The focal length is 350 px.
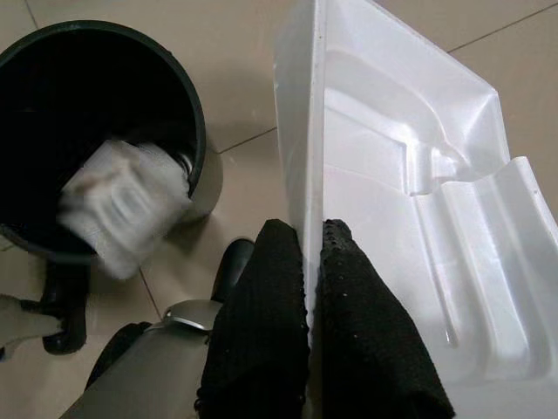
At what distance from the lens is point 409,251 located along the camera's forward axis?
161 mm

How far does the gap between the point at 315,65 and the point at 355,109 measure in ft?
0.298

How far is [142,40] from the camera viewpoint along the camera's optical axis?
365mm

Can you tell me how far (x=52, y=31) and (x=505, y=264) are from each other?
0.437m

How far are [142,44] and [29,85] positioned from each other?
144 mm

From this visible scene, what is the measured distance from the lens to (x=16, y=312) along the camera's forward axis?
17.64 inches

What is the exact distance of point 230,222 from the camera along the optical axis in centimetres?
59.6

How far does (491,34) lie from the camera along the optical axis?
0.622 m

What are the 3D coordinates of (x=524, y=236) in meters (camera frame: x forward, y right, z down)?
(0.174, 0.122, 0.018)

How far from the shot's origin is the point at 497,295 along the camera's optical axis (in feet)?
0.551

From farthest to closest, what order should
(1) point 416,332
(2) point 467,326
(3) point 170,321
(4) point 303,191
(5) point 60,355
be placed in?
(5) point 60,355, (3) point 170,321, (2) point 467,326, (4) point 303,191, (1) point 416,332

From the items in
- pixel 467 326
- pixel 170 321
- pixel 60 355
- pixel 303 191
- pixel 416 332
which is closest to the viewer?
pixel 416 332

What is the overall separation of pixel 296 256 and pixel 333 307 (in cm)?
1.4

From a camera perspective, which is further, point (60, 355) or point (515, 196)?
point (60, 355)

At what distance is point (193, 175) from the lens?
38.7cm

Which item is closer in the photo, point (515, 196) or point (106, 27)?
point (515, 196)

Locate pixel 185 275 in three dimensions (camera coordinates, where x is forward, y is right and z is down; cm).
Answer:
(58.9, -16.3, 12.5)

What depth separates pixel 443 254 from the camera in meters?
0.169

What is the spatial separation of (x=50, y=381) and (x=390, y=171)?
0.670 m

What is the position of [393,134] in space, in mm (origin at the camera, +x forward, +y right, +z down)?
(193, 62, -37)

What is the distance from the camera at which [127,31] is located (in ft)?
1.192

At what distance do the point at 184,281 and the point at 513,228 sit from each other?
1.683 ft

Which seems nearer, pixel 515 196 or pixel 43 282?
pixel 515 196
